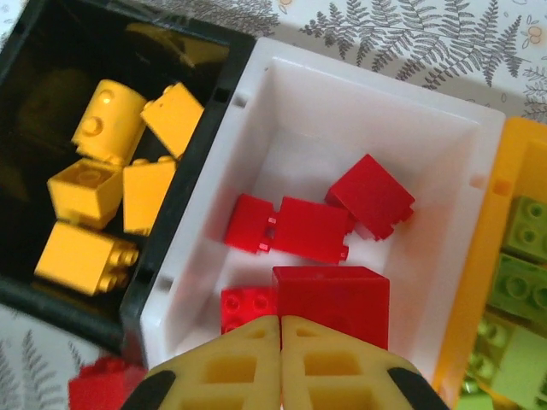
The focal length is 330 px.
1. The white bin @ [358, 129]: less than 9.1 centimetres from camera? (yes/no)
no
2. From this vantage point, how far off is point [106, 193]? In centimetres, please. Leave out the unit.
20.7
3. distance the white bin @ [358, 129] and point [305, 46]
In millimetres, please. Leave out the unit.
97
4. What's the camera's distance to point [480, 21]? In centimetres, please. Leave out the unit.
24.2
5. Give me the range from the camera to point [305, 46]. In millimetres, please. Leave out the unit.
245
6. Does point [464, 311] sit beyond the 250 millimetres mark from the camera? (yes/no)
no
